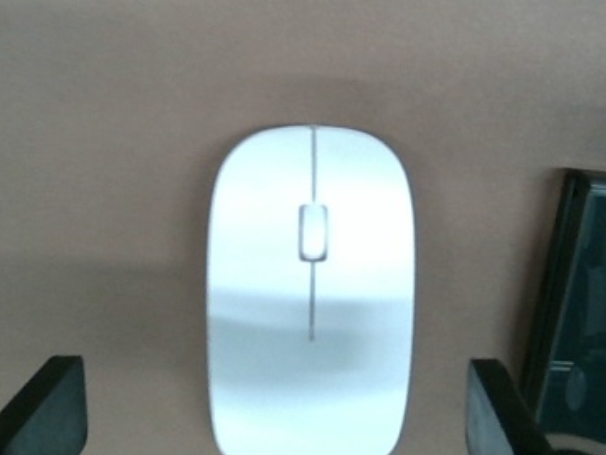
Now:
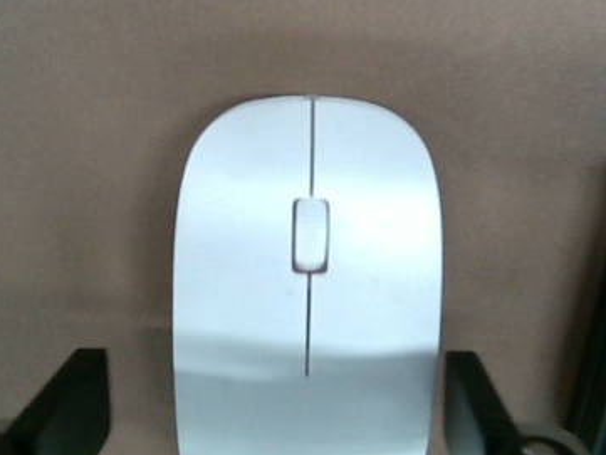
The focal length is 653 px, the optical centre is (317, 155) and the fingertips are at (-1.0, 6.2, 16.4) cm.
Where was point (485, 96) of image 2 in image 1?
[447, 123]
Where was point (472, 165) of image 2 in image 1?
[438, 177]
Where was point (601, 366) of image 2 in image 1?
[543, 337]
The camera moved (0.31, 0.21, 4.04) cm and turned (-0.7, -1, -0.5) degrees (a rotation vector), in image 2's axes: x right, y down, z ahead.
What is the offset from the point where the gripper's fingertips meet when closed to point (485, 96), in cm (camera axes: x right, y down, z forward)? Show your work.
Match in image 1: (447, 123)
Lens distortion: small
With the camera's turn undone = (447, 123) rotated by (0.7, 1, 0.5) degrees = (459, 116)
Shift in x = 459 - 485 = -26 px
Pixels from centre = 459 - 317 = 142 px
Depth = (focal length × move right - pixels from centre × move ahead) / shift = (653 × 0.31 - 142 × 4.04) / (-26) = (202.43 - 573.68) / (-26) = -371.25 / (-26) = 14.3 cm
Right of the camera = (x - centre x) × depth / focal length = (485 - 317) × 14.3 / 653 = 3.7 cm
Down from the camera = (y - centre y) × depth / focal length = (96 - 155) × 14.3 / 653 = -1.3 cm
Offset = (right, down, depth) - fingertips = (3.7, -1.3, 14.3) - (-1.0, 6.2, 16.4) = (4.7, -7.5, -2.1) cm
Would closing now pinch that exact spot? no
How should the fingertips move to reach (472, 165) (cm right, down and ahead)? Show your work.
Match in image 1: (438, 177)
Lens distortion: small
With the camera's turn undone = (438, 177) rotated by (0.7, 1, 0.5) degrees = (450, 170)
Shift in x = 450 - 472 = -22 px
Pixels from centre = 450 - 317 = 133 px
Depth = (focal length × move right - pixels from centre × move ahead) / shift = (653 × 0.31 - 133 × 4.04) / (-22) = (202.43 - 537.32) / (-22) = -334.89 / (-22) = 15.2 cm
Right of the camera = (x - centre x) × depth / focal length = (472 - 317) × 15.2 / 653 = 3.6 cm
Down from the camera = (y - centre y) × depth / focal length = (165 - 155) × 15.2 / 653 = 0.2 cm
Offset = (right, down, depth) - fingertips = (3.6, 0.2, 15.2) - (-1.0, 6.2, 16.4) = (4.6, -6.0, -1.2) cm
Would closing now pinch that exact spot? no
